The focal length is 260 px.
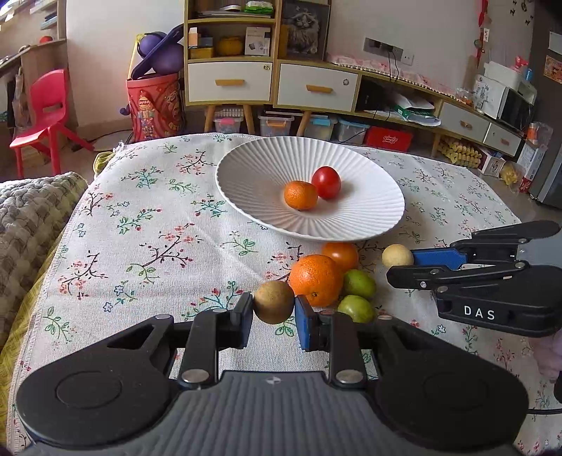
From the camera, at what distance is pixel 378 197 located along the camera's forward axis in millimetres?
283

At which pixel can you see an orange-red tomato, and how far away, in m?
(341,255), 0.216 m

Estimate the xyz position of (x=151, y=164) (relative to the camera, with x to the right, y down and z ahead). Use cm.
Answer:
(-16.6, -10.4, 32.1)

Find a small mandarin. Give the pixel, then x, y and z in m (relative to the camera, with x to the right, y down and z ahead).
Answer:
[300, 194], at (0.028, -0.047, 0.265)

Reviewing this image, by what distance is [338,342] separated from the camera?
0.080 meters

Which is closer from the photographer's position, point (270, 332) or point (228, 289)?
point (270, 332)

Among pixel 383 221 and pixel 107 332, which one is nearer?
pixel 107 332

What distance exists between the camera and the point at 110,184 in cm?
28.1

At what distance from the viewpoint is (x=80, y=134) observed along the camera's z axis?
1157 millimetres

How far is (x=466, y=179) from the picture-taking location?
45.8 cm

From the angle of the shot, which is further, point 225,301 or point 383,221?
point 383,221

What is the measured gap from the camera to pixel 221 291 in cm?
20.6

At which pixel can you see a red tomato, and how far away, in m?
(327,182), 0.289 m

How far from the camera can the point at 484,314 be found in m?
0.094

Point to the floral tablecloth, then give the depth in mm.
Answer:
[147, 241], 233 mm

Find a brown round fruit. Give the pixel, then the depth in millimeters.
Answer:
[274,307], 142 millimeters

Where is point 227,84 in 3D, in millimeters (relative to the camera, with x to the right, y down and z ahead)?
(-195, -658, 950)

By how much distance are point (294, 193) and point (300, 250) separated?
0.062 meters

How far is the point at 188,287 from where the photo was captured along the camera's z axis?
202mm

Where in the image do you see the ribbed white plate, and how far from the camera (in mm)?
(253, 176), 295 mm

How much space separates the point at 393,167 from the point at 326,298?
0.337 meters

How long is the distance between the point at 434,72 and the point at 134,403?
186.5 centimetres

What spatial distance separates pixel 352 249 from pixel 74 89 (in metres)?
1.682
